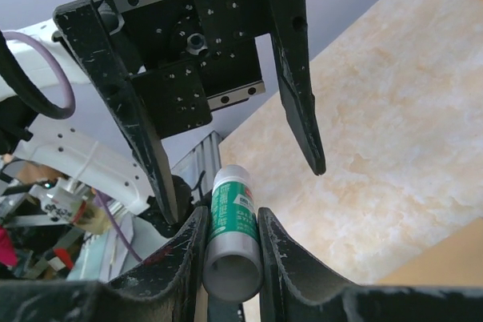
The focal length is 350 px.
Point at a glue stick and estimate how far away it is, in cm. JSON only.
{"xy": [229, 238], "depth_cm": 10.4}
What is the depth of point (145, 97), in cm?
22.0
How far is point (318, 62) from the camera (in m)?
0.704
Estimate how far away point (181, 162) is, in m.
0.901
